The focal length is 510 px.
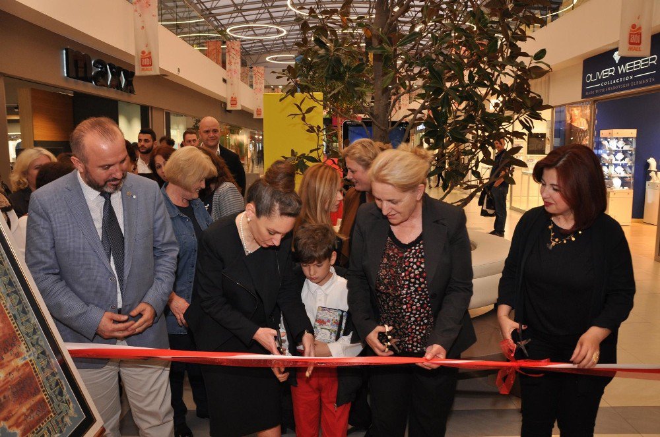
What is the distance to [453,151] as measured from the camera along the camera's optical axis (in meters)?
3.63

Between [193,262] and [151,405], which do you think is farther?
[193,262]

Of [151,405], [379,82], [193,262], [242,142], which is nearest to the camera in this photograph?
[151,405]

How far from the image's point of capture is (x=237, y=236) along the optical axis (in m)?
2.24

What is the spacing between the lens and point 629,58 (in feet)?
30.1

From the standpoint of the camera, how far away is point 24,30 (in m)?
7.36

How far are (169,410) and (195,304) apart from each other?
60cm

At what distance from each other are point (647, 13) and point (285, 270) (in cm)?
809

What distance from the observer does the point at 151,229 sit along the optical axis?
2.37 m

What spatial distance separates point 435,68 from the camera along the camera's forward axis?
3.05 meters

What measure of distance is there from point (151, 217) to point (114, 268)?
29 centimetres

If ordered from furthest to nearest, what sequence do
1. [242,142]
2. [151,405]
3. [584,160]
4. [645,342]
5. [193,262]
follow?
[242,142]
[645,342]
[193,262]
[151,405]
[584,160]

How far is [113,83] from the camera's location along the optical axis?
10.3 meters

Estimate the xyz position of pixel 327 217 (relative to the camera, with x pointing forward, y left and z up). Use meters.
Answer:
(2.86, 0.02, 0.00)

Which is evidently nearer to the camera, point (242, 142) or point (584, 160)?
point (584, 160)

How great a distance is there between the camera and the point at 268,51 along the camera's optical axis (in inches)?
1372

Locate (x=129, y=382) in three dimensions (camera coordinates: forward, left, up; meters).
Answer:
(2.40, 0.95, -0.78)

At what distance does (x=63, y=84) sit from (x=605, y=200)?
8.86 meters

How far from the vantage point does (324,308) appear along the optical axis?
8.55 feet

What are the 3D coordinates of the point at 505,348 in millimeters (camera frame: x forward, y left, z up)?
(2215, -769, -569)

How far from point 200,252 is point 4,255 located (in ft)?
2.99

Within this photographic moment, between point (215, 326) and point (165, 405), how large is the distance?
0.53 meters

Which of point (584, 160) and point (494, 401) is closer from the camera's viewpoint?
point (584, 160)
